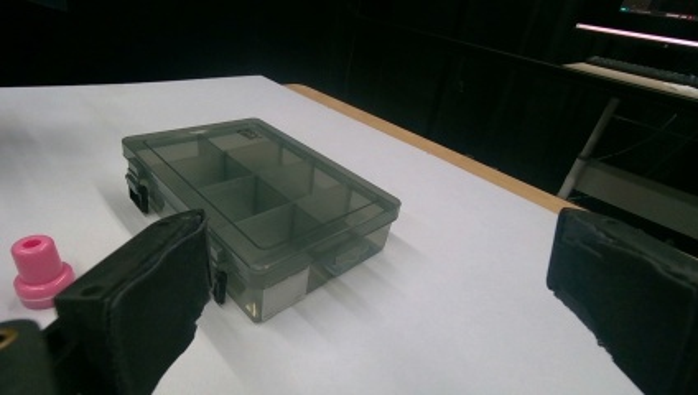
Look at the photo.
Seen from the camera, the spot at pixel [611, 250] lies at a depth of 7 cm.
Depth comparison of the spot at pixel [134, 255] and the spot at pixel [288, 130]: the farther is the spot at pixel [288, 130].
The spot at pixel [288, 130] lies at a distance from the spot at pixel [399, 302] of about 31 cm.
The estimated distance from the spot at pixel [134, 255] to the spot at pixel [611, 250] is 9 cm.
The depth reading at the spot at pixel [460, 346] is 23 cm.
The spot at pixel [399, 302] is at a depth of 25 cm.
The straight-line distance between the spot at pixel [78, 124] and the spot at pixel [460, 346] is 45 cm.
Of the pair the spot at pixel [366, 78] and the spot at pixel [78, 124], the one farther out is the spot at pixel [366, 78].
